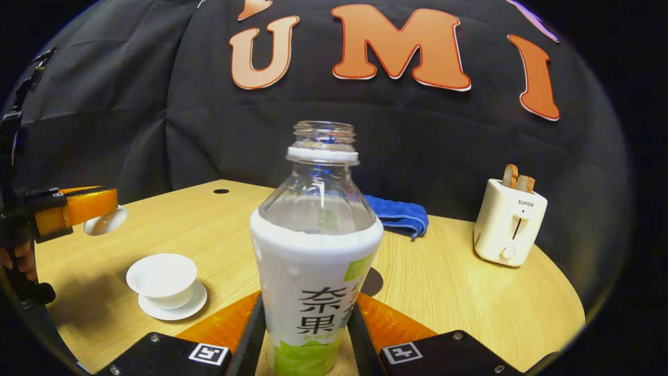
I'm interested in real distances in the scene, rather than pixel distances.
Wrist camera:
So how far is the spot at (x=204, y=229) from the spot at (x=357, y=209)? around 41.4 centimeters
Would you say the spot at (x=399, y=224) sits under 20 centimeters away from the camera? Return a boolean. false
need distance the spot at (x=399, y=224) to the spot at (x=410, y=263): around 12.6 centimeters
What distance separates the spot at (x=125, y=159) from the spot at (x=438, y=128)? around 117.3 centimeters
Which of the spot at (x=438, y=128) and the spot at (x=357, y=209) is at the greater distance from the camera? the spot at (x=438, y=128)
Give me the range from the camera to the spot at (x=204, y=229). around 38.8 centimeters
